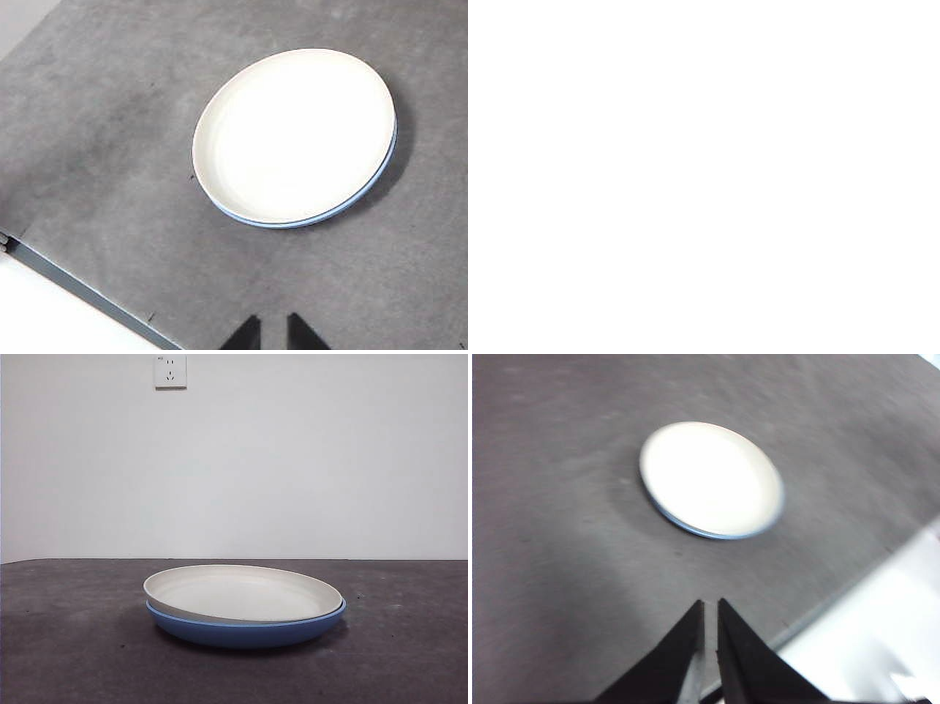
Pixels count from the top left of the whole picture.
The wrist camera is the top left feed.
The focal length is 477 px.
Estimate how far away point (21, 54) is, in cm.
75.8
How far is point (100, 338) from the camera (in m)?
0.45
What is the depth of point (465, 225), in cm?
39.3
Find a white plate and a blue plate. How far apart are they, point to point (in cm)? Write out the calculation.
White plate: pixel (293, 136), depth ≈ 48.9 cm
Blue plate: pixel (387, 153), depth ≈ 42.0 cm
Gap across the image ≈ 8.4 cm
Depth gap = 48.9 - 42.0 = 6.9 cm
Straight-line distance = √(gap across the image² + depth gap²) = √(8.4² + 6.9²) = 10.9 cm
